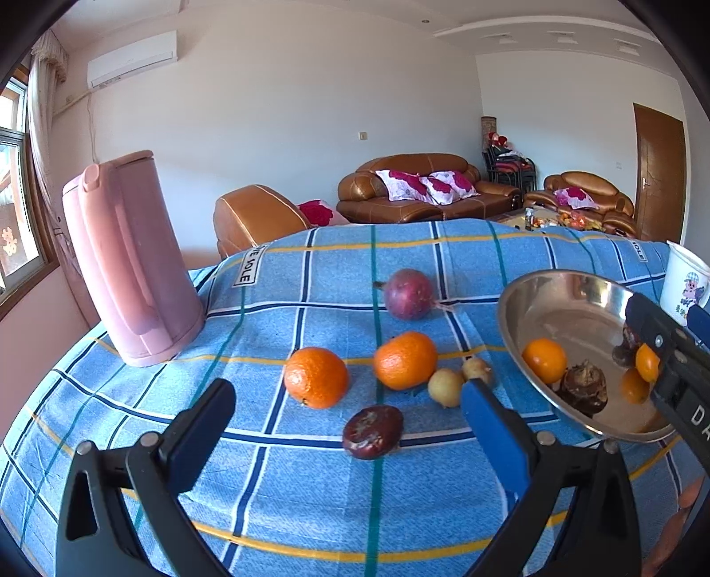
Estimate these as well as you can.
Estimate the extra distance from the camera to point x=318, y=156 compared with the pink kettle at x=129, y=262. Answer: My estimate is 2.125 m.
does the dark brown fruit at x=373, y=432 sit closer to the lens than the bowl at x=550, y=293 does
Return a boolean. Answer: true
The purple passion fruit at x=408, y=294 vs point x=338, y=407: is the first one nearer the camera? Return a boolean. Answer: false
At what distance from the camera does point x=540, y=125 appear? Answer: About 2.547 m.
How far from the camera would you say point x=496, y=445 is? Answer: It's about 0.073 m away.
